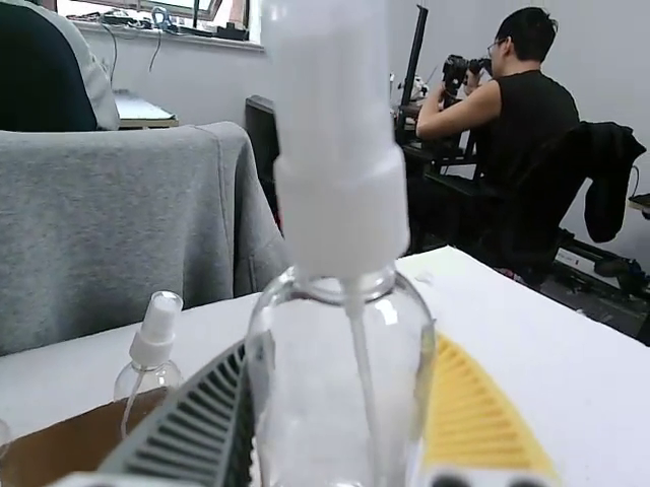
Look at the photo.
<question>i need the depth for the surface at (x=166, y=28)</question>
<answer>The camera is 215.5 cm from the surface at (x=166, y=28).</answer>
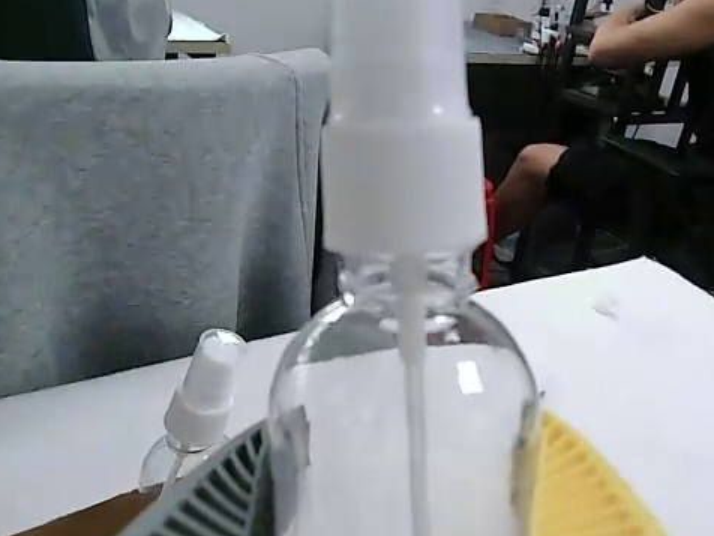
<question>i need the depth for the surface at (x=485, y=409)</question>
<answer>The camera is 9.4 cm from the surface at (x=485, y=409).</answer>
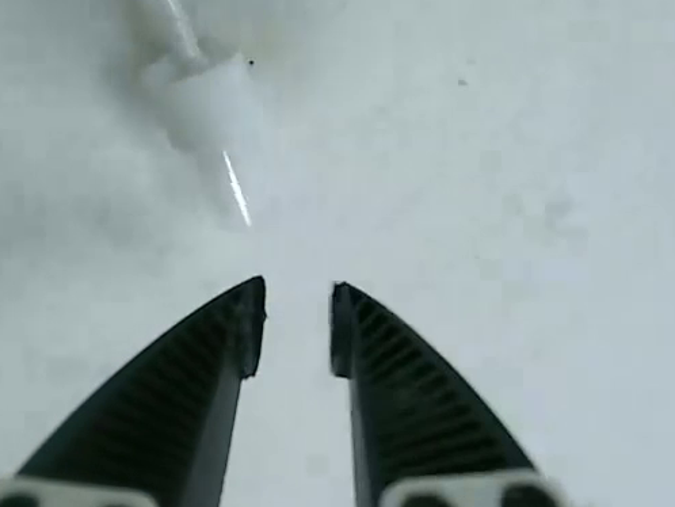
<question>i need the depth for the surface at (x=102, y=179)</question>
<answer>The camera is 15.4 cm from the surface at (x=102, y=179).</answer>
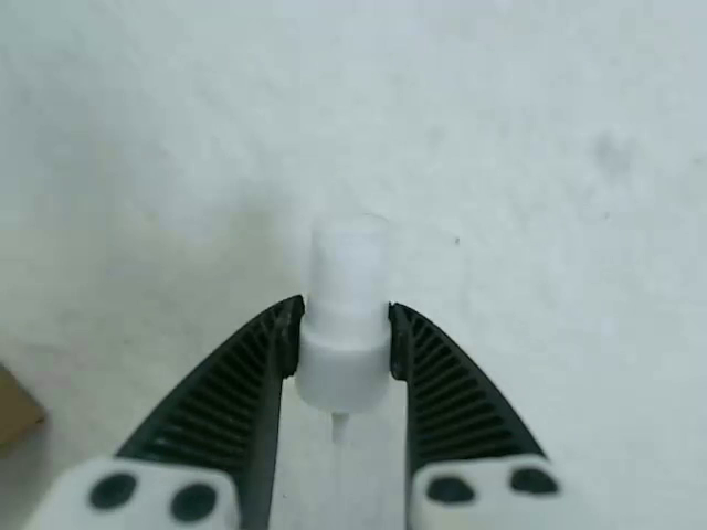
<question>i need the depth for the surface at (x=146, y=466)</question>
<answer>The camera is 7.7 cm from the surface at (x=146, y=466).</answer>
